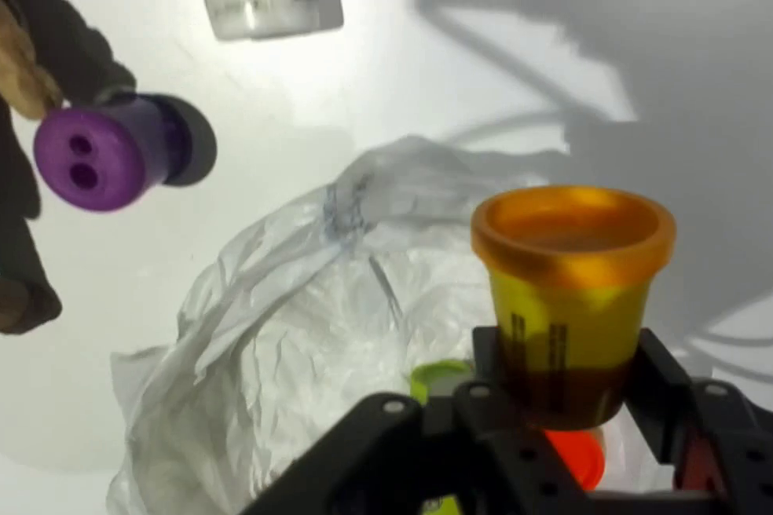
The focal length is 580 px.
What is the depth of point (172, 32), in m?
0.28
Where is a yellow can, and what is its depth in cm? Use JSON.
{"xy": [575, 307], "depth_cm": 13.2}
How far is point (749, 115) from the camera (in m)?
0.30
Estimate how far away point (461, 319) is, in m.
0.33
